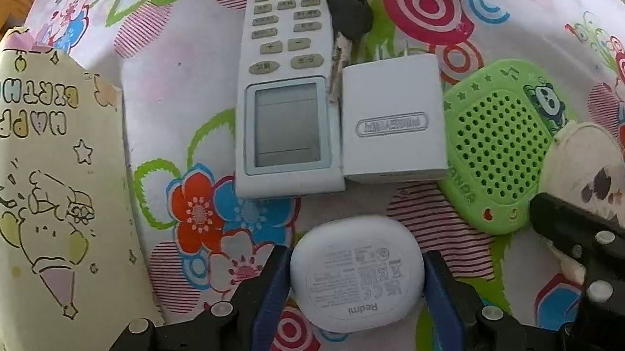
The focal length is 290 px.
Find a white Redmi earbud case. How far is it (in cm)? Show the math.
Location: (357, 272)
Edge pixels: (291, 287), (423, 260)
Size in pixels = √((423 − 291)² + (287 − 260)²) = 135 px
Real size ≈ 5.1 cm
Depth = focal length × real size ÷ size in pixels = 290 × 5.1 ÷ 135 = 11.0 cm
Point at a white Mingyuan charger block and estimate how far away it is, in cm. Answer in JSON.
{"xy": [392, 119], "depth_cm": 10.5}
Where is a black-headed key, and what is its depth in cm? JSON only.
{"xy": [348, 9], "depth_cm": 12.8}
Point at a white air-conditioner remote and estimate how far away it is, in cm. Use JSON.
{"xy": [286, 93], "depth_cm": 11.7}
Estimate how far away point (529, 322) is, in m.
0.117
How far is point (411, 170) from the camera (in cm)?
10.2
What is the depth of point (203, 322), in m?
0.066
